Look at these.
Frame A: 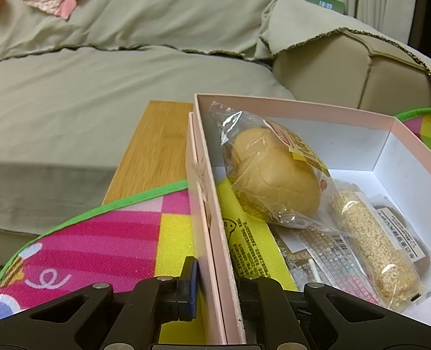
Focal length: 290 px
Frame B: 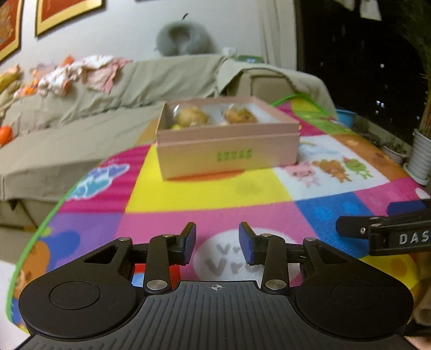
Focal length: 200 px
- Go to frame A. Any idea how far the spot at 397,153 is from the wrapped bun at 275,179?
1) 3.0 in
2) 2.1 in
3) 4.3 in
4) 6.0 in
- 4
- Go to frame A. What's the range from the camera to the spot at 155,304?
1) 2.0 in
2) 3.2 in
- 2
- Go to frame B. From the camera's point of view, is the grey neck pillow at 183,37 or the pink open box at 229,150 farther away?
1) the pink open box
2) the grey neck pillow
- 2
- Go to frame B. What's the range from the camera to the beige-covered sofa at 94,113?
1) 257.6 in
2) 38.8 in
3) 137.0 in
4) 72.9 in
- 2
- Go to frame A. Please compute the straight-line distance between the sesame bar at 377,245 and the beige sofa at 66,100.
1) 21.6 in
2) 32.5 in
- 1
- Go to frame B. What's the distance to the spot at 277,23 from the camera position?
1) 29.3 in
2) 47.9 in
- 1
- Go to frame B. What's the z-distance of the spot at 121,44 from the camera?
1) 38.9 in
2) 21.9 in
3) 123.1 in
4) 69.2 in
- 1
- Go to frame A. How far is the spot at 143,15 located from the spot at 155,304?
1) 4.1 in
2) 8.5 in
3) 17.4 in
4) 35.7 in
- 4
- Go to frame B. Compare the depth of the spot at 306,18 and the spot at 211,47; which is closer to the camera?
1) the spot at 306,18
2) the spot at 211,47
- 1
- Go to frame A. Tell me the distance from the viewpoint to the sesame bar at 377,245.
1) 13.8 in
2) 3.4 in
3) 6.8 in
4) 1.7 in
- 3
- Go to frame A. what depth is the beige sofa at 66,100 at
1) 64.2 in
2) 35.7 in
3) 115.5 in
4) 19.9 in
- 4
